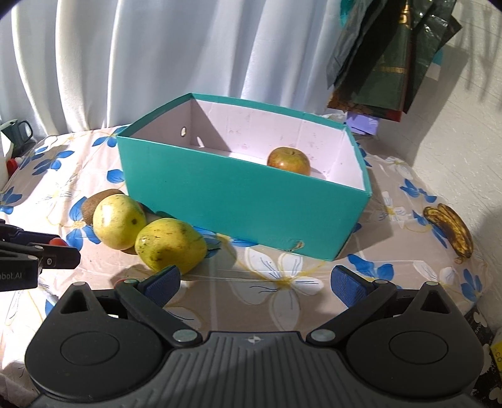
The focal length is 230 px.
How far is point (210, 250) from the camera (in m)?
0.269
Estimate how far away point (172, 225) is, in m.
0.215
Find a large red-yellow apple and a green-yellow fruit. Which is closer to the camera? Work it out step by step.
Large red-yellow apple: at (290, 159), depth ~ 34.0 cm
Green-yellow fruit: at (119, 217), depth ~ 21.6 cm
Depths: 21.6 < 34.0
Answer: green-yellow fruit
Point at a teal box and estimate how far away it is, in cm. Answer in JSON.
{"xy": [194, 158], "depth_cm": 22.2}
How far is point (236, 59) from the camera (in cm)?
49.4
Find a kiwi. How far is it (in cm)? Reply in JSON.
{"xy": [89, 206], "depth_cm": 24.6}
